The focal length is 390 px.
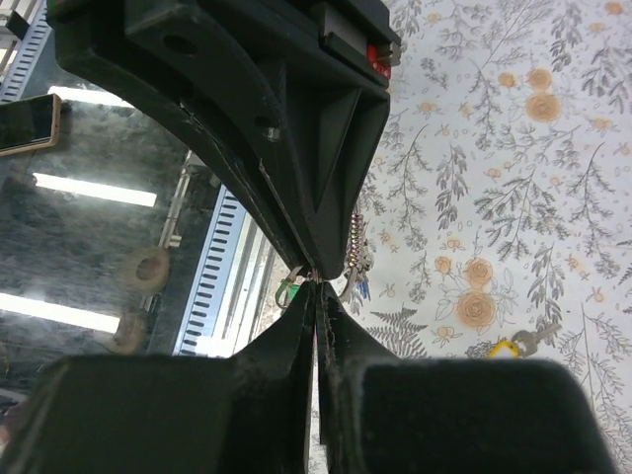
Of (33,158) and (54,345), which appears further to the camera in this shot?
(33,158)

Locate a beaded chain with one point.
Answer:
(355, 242)

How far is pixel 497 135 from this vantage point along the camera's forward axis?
45.9cm

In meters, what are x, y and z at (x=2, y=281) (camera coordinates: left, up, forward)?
(0.396, -0.051, 0.477)

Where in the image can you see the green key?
[292, 290]

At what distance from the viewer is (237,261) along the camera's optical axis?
0.451m

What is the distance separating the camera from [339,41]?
0.119 m

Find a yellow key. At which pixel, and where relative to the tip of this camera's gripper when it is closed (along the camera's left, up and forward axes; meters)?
(509, 348), offset (-0.195, -0.091, 0.245)

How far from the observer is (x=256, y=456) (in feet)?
0.119

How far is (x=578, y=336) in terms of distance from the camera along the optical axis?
0.393m

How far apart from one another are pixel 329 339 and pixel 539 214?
42.1 cm

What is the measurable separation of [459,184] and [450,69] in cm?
15.8

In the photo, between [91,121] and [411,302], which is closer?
[411,302]

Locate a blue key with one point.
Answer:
(364, 286)

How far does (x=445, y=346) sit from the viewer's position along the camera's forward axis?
40.3 cm

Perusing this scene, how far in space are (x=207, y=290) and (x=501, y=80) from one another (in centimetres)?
44.0

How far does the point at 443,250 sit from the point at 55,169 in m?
0.510

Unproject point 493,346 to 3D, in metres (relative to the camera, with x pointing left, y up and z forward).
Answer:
(-0.180, -0.109, 0.399)

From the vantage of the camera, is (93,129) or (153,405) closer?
(153,405)

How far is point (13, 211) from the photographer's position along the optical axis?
50.2cm

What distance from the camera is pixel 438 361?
3.4 centimetres
